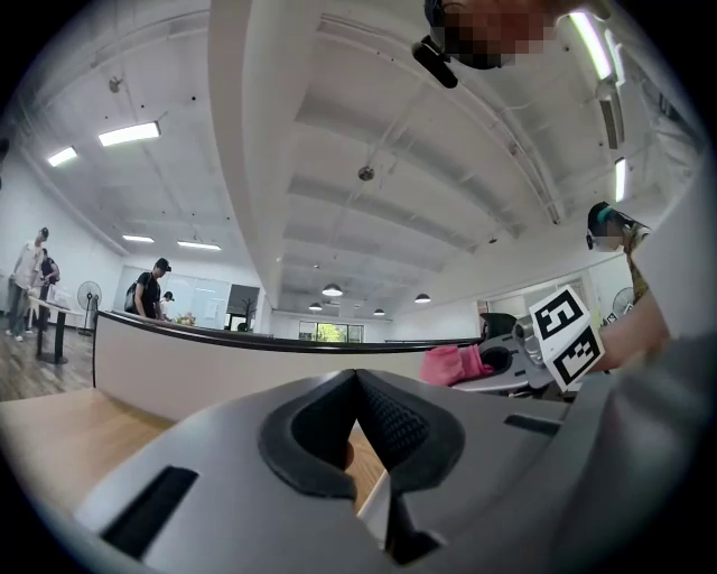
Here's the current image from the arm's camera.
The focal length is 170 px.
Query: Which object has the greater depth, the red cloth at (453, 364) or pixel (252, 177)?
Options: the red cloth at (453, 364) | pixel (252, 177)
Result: pixel (252, 177)
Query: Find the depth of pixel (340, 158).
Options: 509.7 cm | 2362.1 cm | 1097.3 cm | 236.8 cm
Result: 236.8 cm
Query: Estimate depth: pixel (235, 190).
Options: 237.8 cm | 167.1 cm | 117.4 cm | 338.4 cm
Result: 117.4 cm
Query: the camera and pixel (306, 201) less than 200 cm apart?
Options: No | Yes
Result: No
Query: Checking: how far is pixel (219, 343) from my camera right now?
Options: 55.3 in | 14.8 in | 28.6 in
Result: 14.8 in
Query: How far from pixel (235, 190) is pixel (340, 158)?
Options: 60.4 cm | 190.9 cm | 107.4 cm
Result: 190.9 cm
